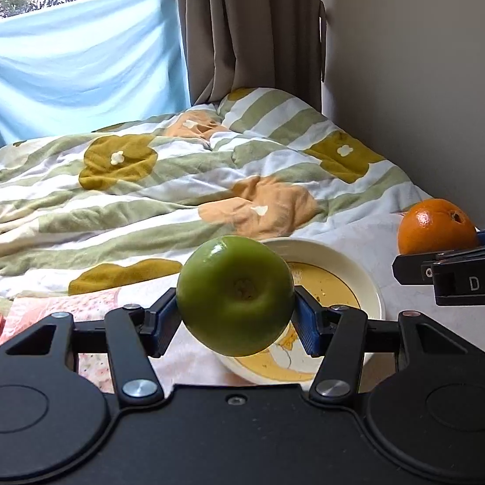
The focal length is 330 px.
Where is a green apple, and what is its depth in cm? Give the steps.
Location: (235, 298)
Opposite edges: (188, 259), (282, 330)
Size in the image = sqrt((282 - 188)^2 + (330 - 259)^2) = 118 px
Physical size: about 4.6 cm
Depth = focal length * physical size / size in the image = 330 * 4.6 / 118 = 12.9 cm
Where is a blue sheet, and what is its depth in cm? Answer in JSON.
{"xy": [87, 65], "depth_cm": 121.0}
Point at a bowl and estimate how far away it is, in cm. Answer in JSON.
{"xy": [328, 272], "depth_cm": 38.8}
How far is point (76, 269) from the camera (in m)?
0.674
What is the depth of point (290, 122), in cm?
108.1
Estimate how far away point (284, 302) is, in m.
0.122
